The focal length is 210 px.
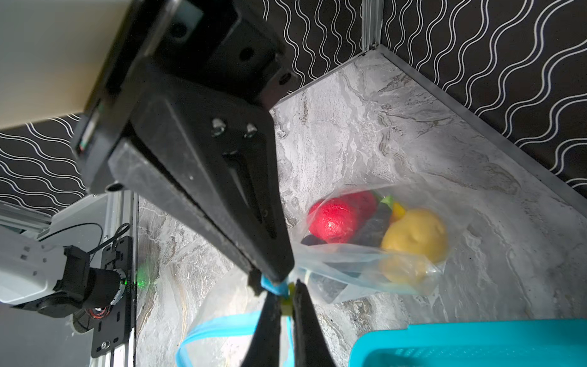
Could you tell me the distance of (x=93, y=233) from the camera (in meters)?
0.51

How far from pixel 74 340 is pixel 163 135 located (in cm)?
58.2

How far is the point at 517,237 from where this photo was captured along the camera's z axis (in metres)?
0.31

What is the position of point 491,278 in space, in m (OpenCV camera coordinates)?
(0.262, 0.118, 0.295)

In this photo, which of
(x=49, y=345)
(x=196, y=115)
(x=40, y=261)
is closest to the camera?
(x=196, y=115)

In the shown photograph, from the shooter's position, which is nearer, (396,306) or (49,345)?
(396,306)

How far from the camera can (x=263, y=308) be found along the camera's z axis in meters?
0.08

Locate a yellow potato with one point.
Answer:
(417,234)

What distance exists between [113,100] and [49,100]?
2.2cm

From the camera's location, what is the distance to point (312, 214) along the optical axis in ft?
1.25

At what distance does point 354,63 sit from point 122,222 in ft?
2.24

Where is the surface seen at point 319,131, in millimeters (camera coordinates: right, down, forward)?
(57, -110, 471)

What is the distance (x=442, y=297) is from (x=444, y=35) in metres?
0.43

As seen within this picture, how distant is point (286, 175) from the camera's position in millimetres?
445

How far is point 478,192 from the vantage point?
0.34 m

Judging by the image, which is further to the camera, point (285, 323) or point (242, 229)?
point (285, 323)

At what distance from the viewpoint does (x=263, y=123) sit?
113 millimetres

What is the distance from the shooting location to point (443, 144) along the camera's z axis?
388mm
